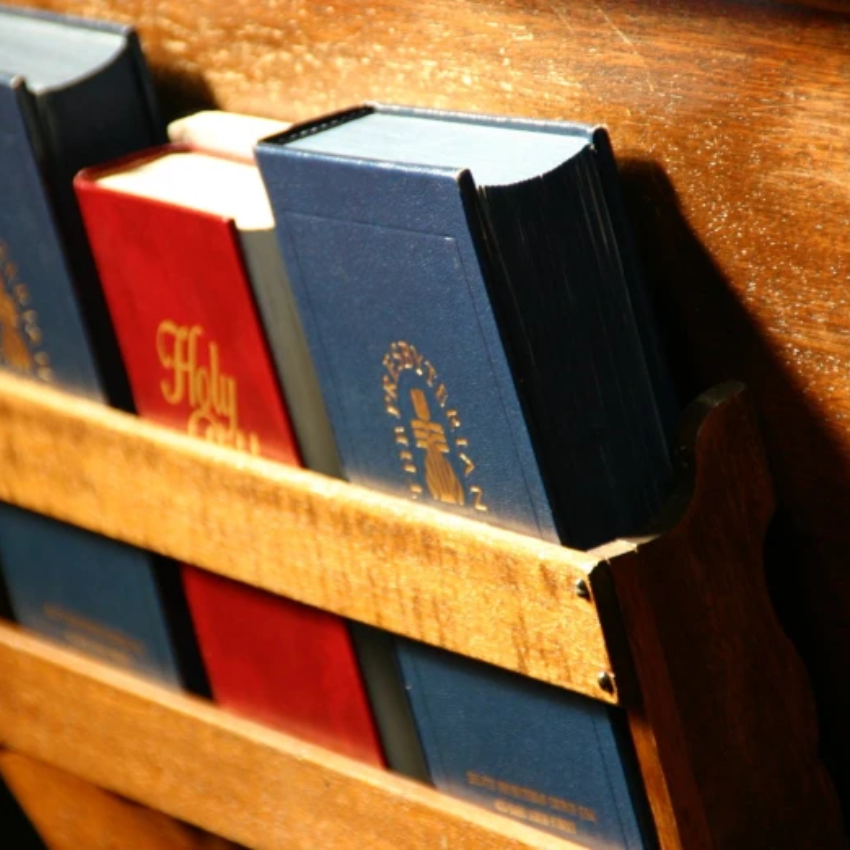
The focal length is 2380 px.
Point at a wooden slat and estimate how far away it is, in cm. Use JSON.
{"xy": [258, 520], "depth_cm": 73.9}
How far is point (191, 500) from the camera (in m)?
0.760
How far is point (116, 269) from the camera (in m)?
0.767
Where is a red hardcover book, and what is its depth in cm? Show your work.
Pixel: (217, 401)
Opposite edges: (148, 152), (305, 738)
Size in the image = sqrt((305 - 148)^2 + (738 - 152)^2) = 607 px
True size: about 19.3 cm
Depth = focal length * true size / size in the image = 2380 * 19.3 / 607 = 75.7 cm
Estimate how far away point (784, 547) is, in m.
0.703
